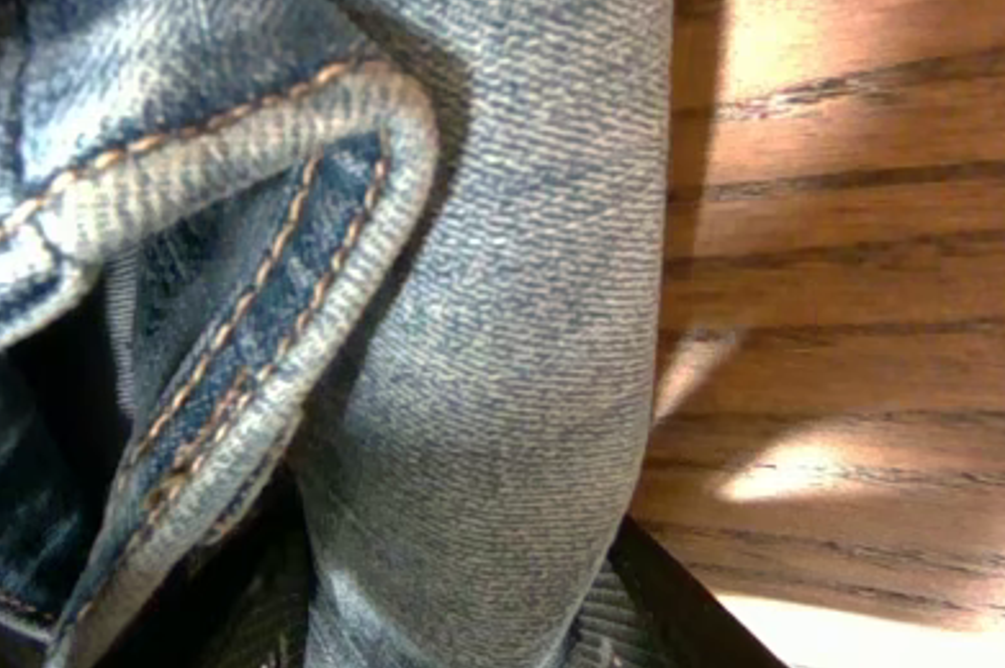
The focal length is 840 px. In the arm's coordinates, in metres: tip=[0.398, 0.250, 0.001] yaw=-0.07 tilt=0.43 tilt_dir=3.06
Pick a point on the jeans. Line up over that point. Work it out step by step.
Jeans: at (147, 201)
Going straight down, the gripper lands at: (437, 554)
Offset right in the picture: about -0.012 m
Offset up in the picture: about 0.048 m
Picture right, in the arm's axes = (cos(yaw), sin(yaw)) = (cos(-0.07), sin(-0.07)) = (0.998, -0.070)
Picture up, in the arm's axes = (-sin(yaw), cos(yaw)) = (0.070, 0.998)
Move = offset right * picture right + offset up * picture up = -0.012 * (0.998, -0.070) + 0.048 * (0.070, 0.998) = (-0.009, 0.049) m
New position = tip + move = (0.398, 0.250) + (-0.009, 0.049) = (0.389, 0.299) m
Distance to move = sqrt((-0.009)^2 + 0.049^2) = 0.050 m
Lined up before moving (within 0.02 m)? 0.050 >= 0.02, so no
